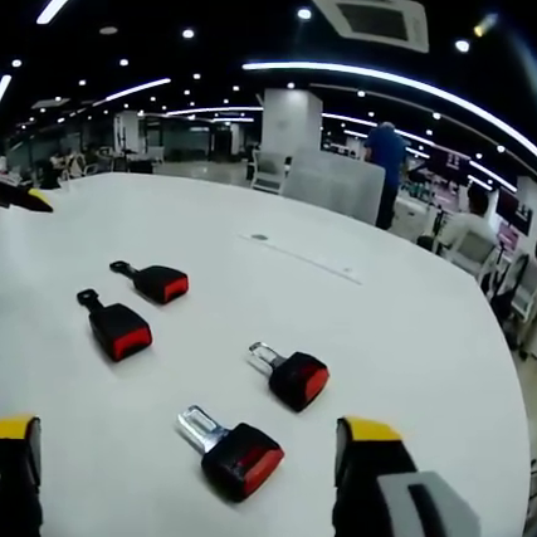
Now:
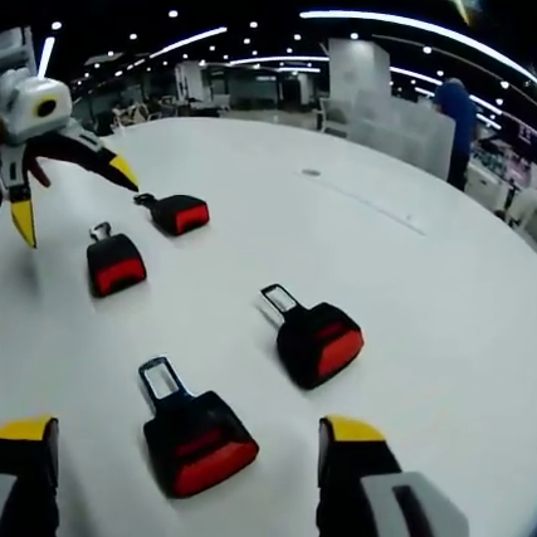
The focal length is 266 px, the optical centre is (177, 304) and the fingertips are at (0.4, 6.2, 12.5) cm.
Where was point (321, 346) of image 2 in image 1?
[304, 381]
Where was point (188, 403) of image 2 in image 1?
[228, 433]
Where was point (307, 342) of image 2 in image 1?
[294, 380]
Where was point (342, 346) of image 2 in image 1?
[317, 379]
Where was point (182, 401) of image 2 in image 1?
[224, 433]
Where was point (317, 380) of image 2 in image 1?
[303, 405]
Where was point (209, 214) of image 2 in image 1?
[188, 284]
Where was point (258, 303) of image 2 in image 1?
[247, 358]
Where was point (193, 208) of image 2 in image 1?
[176, 280]
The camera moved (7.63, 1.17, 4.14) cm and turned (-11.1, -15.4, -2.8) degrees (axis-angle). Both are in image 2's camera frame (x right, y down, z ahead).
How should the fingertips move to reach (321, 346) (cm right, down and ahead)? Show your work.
Same point in image 1: (304, 381)
Lens distortion: too large to triangulate
Depth by eye ≈ 13.6 cm
Right of the camera ≈ 8.3 cm
Down from the camera ≈ 2.4 cm
From the fingertips = (right, down, depth) - fingertips = (8.3, 2.4, 13.6) - (0.4, 6.2, 12.5) = (7.9, -3.8, 1.1) cm
Would the fingertips close on that exact spot? no
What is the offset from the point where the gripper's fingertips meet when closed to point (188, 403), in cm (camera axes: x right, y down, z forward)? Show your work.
Same point in image 1: (228, 433)
Lens distortion: noticeable, but triangulation still works here
Without the rotation = (228, 433) rotated by (11.1, 15.4, 2.8) degrees = (296, 386)
Disparity in x = 296 - 188 = 108 px
Pixels from centre = 296 - 177 = 119 px
Depth = (focal length × move right - pixels from centre × move ahead) / disparity = (266 × 7.63 - 119 × 4.14) / 108 = (2029.58 - 492.66) / 108 = 1536.92 / 108 = 14.2 cm
Right of the camera ≈ 0.6 cm
Down from the camera ≈ 5.6 cm
From the fingertips = (right, down, depth) - fingertips = (0.6, 5.6, 14.2) - (0.4, 6.2, 12.5) = (0.2, -0.6, 1.7) cm
Would the fingertips close on that exact spot? no
